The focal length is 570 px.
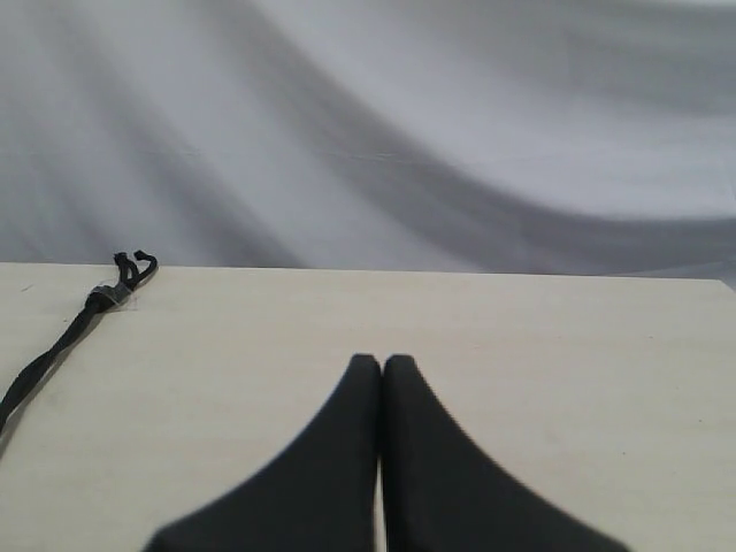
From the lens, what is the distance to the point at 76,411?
461 mm

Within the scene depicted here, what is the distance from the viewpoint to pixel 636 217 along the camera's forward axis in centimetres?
87.7

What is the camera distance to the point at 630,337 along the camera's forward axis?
0.581 meters

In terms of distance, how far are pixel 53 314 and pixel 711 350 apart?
0.674 meters

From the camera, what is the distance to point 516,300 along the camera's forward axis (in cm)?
65.3

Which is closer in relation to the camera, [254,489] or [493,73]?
[254,489]

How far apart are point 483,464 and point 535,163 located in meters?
0.820

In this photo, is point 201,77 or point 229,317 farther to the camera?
point 201,77

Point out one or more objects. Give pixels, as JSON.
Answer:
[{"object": "cord", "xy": [69, 334]}]

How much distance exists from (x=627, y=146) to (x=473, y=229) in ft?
0.822

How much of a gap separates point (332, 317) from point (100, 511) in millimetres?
293

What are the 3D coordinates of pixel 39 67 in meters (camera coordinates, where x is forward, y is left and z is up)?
(0.798, 0.457, 0.261)

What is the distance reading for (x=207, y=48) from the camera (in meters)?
0.779

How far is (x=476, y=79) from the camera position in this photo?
78.6 centimetres

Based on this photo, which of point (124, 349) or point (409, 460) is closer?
point (409, 460)

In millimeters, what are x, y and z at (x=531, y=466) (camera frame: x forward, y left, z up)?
(411, -118, -152)

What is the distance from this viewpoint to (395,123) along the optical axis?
825 millimetres

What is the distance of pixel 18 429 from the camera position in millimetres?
439
